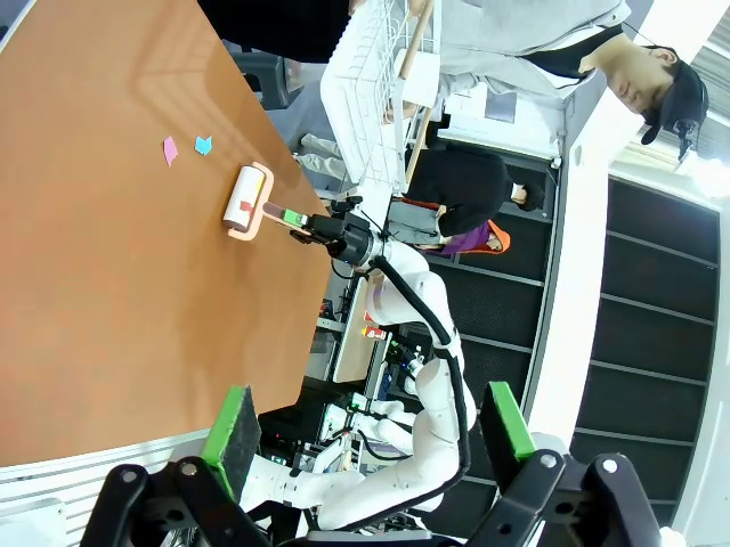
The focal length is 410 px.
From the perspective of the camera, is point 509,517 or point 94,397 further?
point 94,397

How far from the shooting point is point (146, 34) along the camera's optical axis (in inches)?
14.44

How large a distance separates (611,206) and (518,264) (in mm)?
1397

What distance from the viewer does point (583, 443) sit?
3765 mm

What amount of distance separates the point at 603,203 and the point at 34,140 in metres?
5.07

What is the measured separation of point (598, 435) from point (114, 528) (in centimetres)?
477.0

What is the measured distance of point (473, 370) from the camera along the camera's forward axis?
4.30 meters

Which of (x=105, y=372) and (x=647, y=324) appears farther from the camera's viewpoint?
(x=647, y=324)

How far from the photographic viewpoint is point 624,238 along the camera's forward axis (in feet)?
13.54

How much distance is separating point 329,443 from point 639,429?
3.61 m

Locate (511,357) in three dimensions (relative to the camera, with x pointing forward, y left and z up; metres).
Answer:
(4.247, -1.593, -0.843)

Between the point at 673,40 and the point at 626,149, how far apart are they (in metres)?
2.52

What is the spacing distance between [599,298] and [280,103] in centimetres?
395.0

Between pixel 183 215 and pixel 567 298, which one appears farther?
pixel 567 298

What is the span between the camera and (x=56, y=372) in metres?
0.35

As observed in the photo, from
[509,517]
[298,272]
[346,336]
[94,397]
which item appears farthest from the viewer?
[346,336]

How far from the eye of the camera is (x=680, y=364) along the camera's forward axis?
369.4 cm

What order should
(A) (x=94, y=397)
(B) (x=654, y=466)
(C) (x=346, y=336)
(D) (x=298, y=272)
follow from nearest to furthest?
(A) (x=94, y=397), (D) (x=298, y=272), (C) (x=346, y=336), (B) (x=654, y=466)

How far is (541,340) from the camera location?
4.16 m

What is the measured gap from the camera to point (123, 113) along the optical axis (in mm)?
379

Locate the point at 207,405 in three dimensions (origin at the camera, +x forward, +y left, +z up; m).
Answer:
(0.708, 0.293, -0.234)

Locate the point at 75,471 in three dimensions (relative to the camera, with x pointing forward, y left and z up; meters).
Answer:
(0.463, 0.433, -0.287)

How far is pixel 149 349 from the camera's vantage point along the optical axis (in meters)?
0.52
